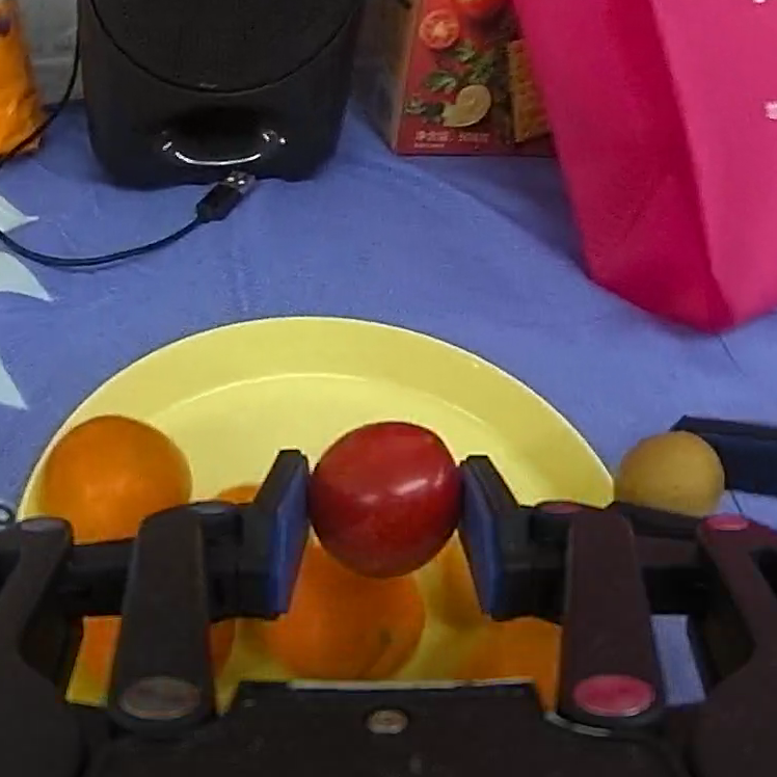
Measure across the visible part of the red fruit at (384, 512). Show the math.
Physical size ≈ 2.9 cm
Edge pixels: (384, 422), (384, 578)
Size in the image = 578 − 422 = 156 px
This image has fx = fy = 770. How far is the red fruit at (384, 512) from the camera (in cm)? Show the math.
Distance = focal length × physical size ÷ size in the image = 770 × 2.9 ÷ 156 = 14.3 cm
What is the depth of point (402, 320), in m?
0.303
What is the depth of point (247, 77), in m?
0.322
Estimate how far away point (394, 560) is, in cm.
13.4
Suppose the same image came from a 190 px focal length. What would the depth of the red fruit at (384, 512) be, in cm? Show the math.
Distance = focal length × physical size ÷ size in the image = 190 × 2.9 ÷ 156 = 3.5 cm
